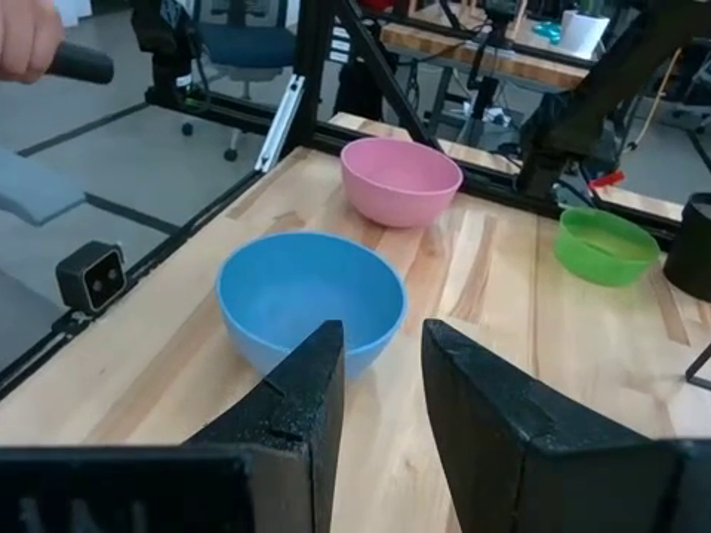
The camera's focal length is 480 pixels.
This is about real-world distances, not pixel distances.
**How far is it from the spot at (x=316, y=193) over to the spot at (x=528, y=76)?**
1.26 meters

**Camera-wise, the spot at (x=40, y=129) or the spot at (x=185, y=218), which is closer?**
The spot at (x=185, y=218)

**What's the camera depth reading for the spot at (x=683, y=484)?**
0.04 meters

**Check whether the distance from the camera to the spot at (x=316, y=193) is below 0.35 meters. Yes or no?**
No

